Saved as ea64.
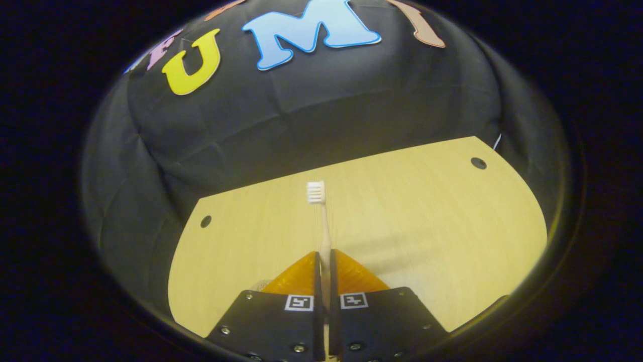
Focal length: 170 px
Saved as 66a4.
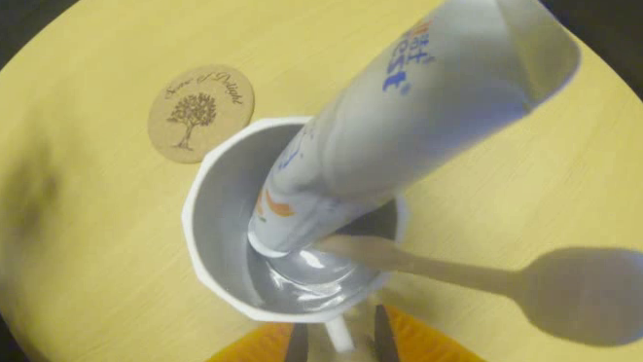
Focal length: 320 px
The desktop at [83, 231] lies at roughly nine inches from the camera.
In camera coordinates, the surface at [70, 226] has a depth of nine inches.
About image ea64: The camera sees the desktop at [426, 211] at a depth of eleven inches.
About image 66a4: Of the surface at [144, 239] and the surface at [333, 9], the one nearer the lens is the surface at [144, 239].
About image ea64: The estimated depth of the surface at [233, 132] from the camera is seventeen inches.
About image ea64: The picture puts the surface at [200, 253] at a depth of thirteen inches.
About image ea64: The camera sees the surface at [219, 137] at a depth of seventeen inches.
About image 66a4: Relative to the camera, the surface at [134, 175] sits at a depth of nine inches.
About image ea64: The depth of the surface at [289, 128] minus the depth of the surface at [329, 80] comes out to four inches.
